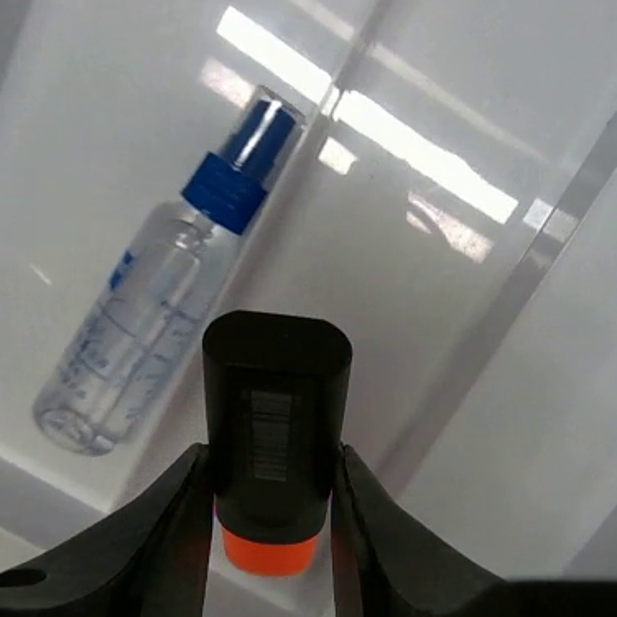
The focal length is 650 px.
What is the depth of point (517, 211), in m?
0.207
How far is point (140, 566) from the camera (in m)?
0.080
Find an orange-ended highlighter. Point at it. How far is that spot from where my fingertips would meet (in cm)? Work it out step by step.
Where the fingertips would meet: pixel (274, 460), depth ≈ 14.9 cm
Orange-ended highlighter: pixel (273, 369), depth ≈ 11.5 cm
Ahead = object depth - fingertip depth = 11.5 - 14.9 = -3.4 cm
Right of the fingertips ≈ 0.1 cm
Down from the fingertips ≈ -2.0 cm
Straight-line distance = √(ahead² + right² + down²) = √((-3.4)² + 0.1² + (-2.0)²) = 3.9 cm
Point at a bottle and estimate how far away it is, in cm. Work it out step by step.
Location: (142, 324)
Opposite edges: (67, 448), (278, 97)
Span in pixels = √((278 - 67)² + (448 - 97)²) = 410 px
Real span ≈ 13.3 cm
Distance from the camera = focal length × real span / span in pixels = 650 × 13.3 / 410 = 21.1 cm
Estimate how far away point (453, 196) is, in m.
0.208
